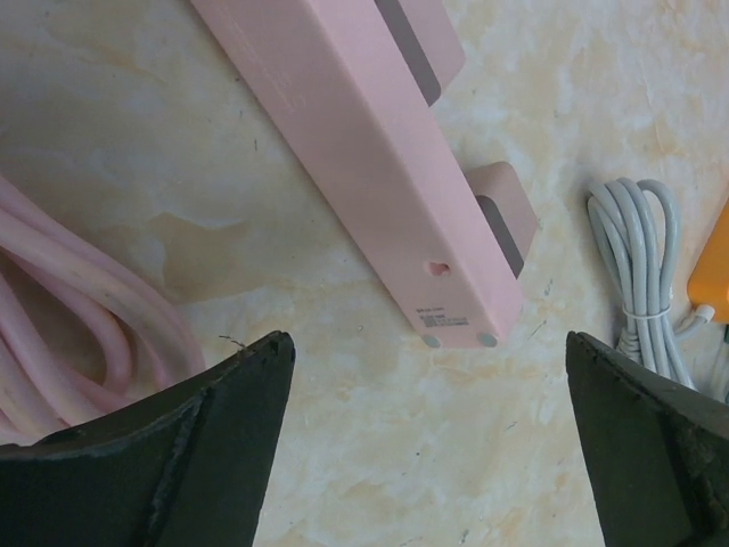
To drag the pink socket strip at pixel (310, 48) away from the orange power strip at pixel (726, 278), should I pull it rightward in the picture?
(1) no (2) yes
1
To drag the orange power strip at pixel (726, 278) away from the centre of the photo, which way should it be pulled, right or left?
(1) left (2) right
2
